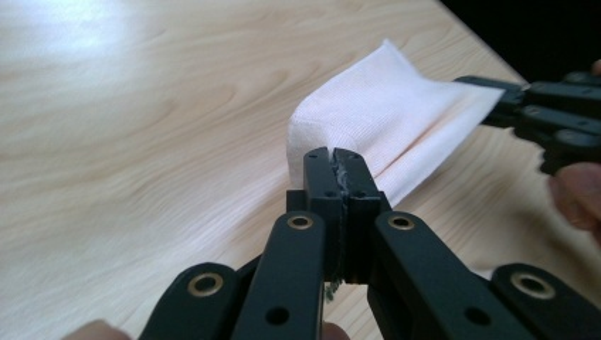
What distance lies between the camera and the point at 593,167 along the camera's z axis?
162mm

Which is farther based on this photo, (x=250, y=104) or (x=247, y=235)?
(x=250, y=104)

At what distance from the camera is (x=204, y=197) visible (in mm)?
163

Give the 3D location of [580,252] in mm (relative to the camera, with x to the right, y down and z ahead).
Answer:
(239, 71, 261)

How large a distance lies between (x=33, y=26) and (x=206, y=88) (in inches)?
3.94

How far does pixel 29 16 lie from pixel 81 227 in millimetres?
138

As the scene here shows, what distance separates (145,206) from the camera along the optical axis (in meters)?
0.149

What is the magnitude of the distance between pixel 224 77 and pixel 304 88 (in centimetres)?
6.0

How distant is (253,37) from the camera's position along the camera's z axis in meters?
0.245

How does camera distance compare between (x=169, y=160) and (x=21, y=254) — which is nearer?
(x=21, y=254)

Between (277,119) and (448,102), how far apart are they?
0.107 meters

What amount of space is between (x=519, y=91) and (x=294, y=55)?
16.3 centimetres

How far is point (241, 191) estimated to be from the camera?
0.565 feet

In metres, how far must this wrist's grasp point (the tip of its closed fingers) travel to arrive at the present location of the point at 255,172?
0.078

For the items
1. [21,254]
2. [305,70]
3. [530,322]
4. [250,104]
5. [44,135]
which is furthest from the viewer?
[305,70]

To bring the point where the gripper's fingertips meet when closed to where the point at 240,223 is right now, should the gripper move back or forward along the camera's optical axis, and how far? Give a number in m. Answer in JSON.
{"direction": "forward", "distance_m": 0.049}

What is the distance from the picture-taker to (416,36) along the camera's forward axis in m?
0.360

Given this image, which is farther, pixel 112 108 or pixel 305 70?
pixel 305 70

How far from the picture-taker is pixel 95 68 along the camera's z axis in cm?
17.8

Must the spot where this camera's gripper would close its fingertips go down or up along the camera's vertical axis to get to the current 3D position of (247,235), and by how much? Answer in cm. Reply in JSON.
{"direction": "down", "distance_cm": 2.7}

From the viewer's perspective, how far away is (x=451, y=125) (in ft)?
0.554

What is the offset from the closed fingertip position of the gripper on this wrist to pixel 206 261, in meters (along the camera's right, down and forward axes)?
(-0.055, 0.036, 0.033)

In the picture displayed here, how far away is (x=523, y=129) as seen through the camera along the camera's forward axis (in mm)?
184

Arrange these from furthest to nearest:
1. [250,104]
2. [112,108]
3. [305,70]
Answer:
[305,70] → [250,104] → [112,108]

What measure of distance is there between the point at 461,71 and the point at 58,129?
1.252ft

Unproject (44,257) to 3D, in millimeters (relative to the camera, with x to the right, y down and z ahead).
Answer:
(-104, 35, 124)

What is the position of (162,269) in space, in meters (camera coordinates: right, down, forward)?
(-0.062, 0.045, 0.138)
